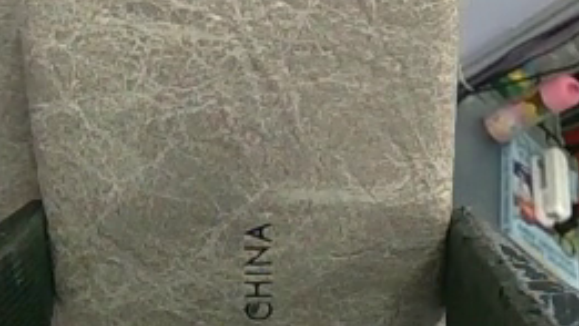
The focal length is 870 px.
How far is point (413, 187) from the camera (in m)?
0.13
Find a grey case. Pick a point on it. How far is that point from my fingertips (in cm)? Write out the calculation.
Where the fingertips would meet: pixel (258, 226), depth: about 14.8 cm
Grey case: pixel (242, 78), depth: about 12.4 cm
Ahead = object depth - fingertip depth = 12.4 - 14.8 = -2.4 cm
Right of the fingertips: about -0.1 cm
Down from the fingertips: about -2.5 cm
Straight-line distance = sqrt(ahead^2 + right^2 + down^2) = sqrt((-2.4)^2 + (-0.1)^2 + (-2.5)^2) = 3.5 cm
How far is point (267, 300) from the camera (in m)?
0.14
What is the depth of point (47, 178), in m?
0.13
